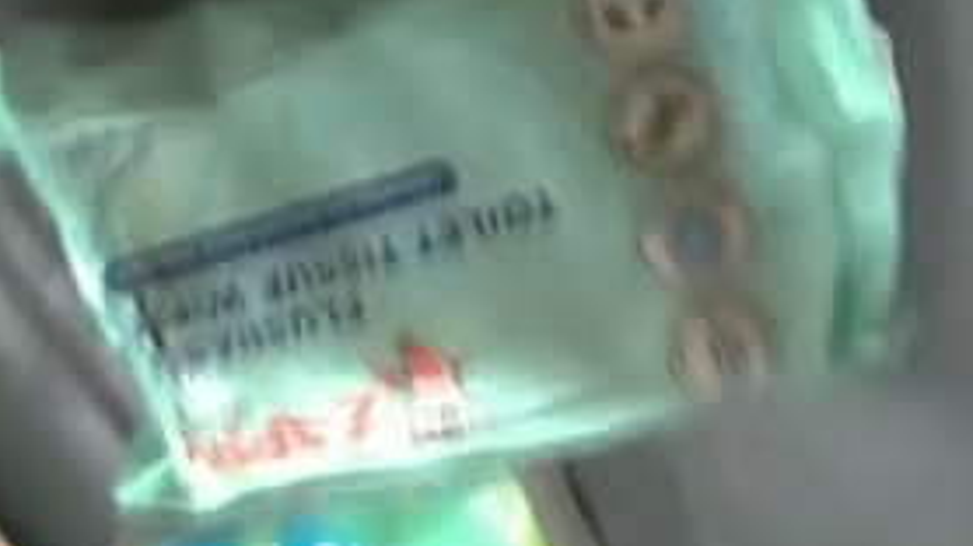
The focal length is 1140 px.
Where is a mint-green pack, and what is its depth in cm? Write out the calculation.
Position in the image: (467, 190)
Edges: (102, 322), (882, 39)
Size in pixels = √((882 - 102)² + (322 - 39)²) = 830 px
Physical size ≈ 10.6 cm
Depth = focal length · physical size / size in pixels = 1140 · 10.6 / 830 = 14.6 cm
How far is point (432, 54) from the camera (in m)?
0.135
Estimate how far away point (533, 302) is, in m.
0.146
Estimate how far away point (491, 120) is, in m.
0.137
